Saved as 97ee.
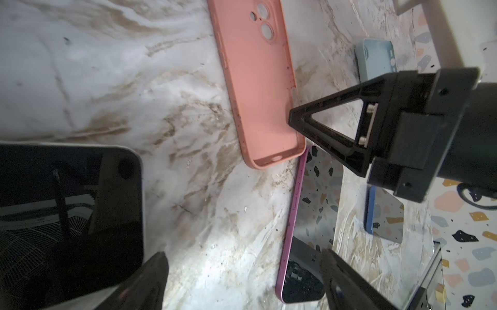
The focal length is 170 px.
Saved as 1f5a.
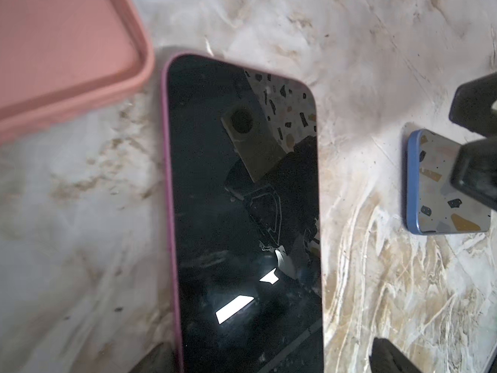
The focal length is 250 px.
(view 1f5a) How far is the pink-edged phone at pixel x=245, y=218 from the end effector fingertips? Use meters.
Around 0.052 m, I'd say.
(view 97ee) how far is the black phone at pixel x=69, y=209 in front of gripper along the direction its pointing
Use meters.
About 0.006 m along the axis.
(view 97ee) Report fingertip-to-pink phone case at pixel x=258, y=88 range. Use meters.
About 0.133 m.
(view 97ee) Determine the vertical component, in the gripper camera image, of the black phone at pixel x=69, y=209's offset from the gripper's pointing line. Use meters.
Looks like 0.031 m up.
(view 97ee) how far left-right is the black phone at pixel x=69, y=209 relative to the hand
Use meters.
0.084 m to the left, roughly.
